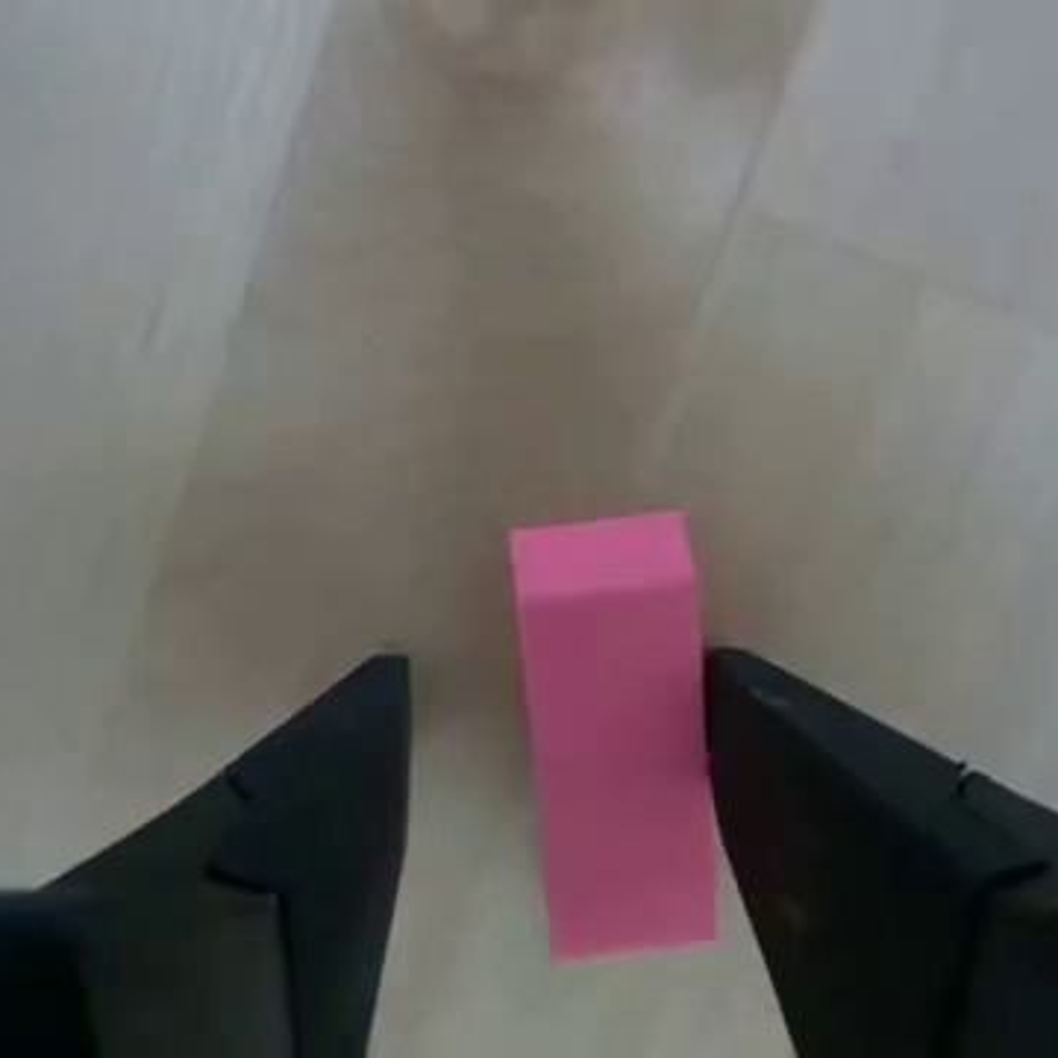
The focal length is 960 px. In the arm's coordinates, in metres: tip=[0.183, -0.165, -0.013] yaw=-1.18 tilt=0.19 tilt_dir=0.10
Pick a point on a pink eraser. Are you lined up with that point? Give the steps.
Pink eraser: pixel (612, 730)
Going straight down, the gripper lands at: (552, 705)
Offset right in the picture ≈ 0.005 m
Offset up in the picture ≈ 0.001 m
Picture right, in the arm's axes = (cos(yaw), sin(yaw)) = (cos(-1.18), sin(-1.18)) = (0.381, -0.925)
Picture up, in the arm's axes = (-sin(yaw), cos(yaw)) = (0.925, 0.381)
Move = offset right * picture right + offset up * picture up = 0.005 * (0.381, -0.925) + 0.001 * (0.925, 0.381) = (0.003, -0.004) m
Target = tip + move = (0.183, -0.165) + (0.003, -0.004) = (0.186, -0.169) m
Length of the move = sqrt(0.003^2 + (-0.004)^2) = 0.005 m
Lined up (within 0.02 m)? 0.005 < 0.02, so yes
